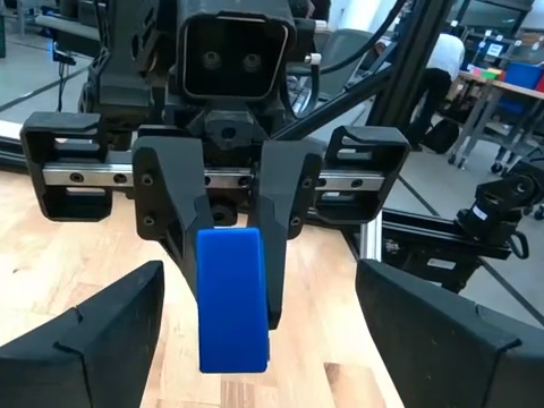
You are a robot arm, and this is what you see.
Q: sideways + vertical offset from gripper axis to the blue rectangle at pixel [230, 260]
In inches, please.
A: left 0.3 inches / up 0.2 inches
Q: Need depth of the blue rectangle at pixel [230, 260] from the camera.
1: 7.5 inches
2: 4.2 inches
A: 2
